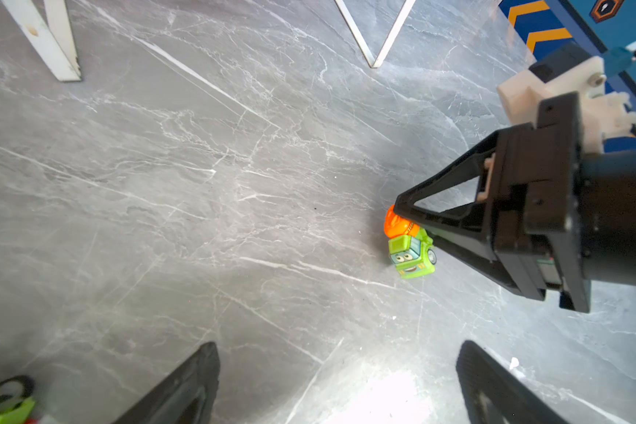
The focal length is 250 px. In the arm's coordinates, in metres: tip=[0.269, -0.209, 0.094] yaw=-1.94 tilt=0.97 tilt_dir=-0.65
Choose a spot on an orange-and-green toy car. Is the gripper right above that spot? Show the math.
Orange-and-green toy car: pixel (413, 258)
Spot straight below the gripper: (292, 351)
Offset right in the image ≈ 0.077 m
Offset up in the image ≈ 0.056 m
Image right, in the arm's axes = (cos(yaw), sin(yaw)) = (cos(-1.94), sin(-1.94)) = (-0.361, -0.933)
Image up, in the arm's axes = (-sin(yaw), cos(yaw)) = (0.933, -0.361)
Move = offset right * image right + offset up * image up = 0.077 * (-0.361, -0.933) + 0.056 * (0.933, -0.361) = (0.024, -0.092) m
Goal = tip + move = (0.269, -0.209) + (0.024, -0.092) = (0.293, -0.301) m
Distance to move = sqrt(0.024^2 + (-0.092)^2) = 0.095 m
Lined up (within 0.02 m)? 0.095 >= 0.02, so no
